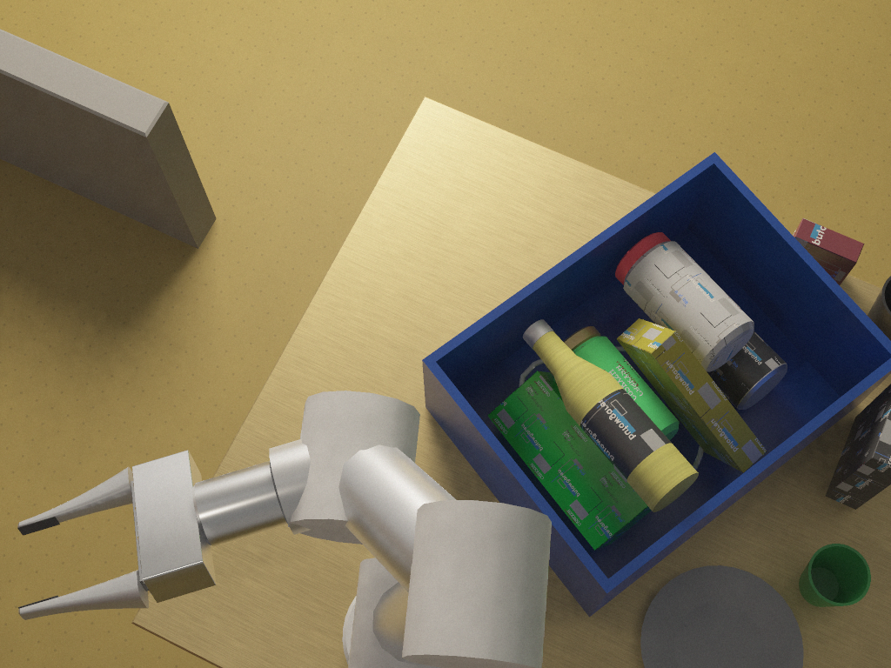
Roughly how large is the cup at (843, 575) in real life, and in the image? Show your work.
Actual size ≈ 7.1 cm
Edge pixels: (800, 575), (870, 575)
Apparent size = 870 - 800 = 70 px
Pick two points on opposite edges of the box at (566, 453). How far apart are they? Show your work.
Actual size ≈ 19.2 cm
Edge pixels: (516, 390), (627, 530)
Apparent size = √((627 - 516)² + (530 - 390)²) = 179 px
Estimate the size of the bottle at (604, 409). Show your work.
Actual size ≈ 23.5 cm
Edge pixels: (532, 325), (679, 496)
Apparent size = √((679 - 532)² + (496 - 325)²) = 225 px
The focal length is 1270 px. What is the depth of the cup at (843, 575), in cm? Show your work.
Distance from the camera = focal length · actual size / apparent size = 1270 · 7.1 / 70 = 128.8 cm
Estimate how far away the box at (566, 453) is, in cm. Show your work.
Distance from the camera = focal length · actual size / apparent size = 1270 · 19.2 / 179 = 136.2 cm
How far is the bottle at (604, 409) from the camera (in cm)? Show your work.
Distance from the camera = focal length · actual size / apparent size = 1270 · 23.5 / 225 = 132.6 cm
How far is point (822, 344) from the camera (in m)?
1.432
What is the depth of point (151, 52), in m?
2.386
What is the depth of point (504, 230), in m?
1.553
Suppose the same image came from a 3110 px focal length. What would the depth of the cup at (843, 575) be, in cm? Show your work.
Distance from the camera = focal length · actual size / apparent size = 3110 · 7.1 / 70 = 315.4 cm
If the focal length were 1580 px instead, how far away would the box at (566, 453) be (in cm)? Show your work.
Distance from the camera = focal length · actual size / apparent size = 1580 · 19.2 / 179 = 169.5 cm
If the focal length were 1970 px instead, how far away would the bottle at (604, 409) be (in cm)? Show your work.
Distance from the camera = focal length · actual size / apparent size = 1970 · 23.5 / 225 = 205.8 cm
